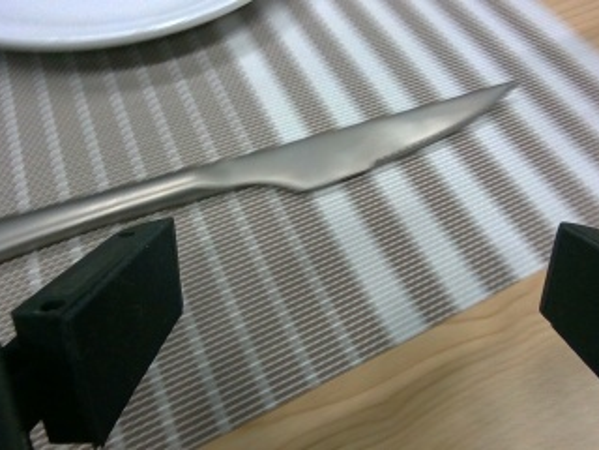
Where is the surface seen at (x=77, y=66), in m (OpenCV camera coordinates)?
(-0.093, -0.066, 0.175)

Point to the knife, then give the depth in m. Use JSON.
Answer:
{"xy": [302, 169], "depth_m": 0.141}

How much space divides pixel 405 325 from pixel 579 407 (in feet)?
0.167

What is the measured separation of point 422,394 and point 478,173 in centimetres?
8.0

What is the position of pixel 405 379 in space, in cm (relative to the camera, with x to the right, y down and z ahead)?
(2.9, 4.3, 11.1)

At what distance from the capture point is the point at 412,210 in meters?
0.137

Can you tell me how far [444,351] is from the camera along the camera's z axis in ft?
0.374

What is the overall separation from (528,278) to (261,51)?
0.139 metres

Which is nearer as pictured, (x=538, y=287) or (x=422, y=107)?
(x=538, y=287)

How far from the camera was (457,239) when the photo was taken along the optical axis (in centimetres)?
13.1

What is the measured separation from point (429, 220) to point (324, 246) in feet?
0.121

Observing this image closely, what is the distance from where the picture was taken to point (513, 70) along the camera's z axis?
0.170 meters

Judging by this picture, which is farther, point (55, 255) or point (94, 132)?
point (94, 132)

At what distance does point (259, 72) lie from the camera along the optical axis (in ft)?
0.562

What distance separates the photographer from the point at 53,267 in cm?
12.9

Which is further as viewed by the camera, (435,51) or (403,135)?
(435,51)

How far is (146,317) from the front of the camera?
0.270ft

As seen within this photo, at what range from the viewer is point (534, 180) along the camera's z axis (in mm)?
142
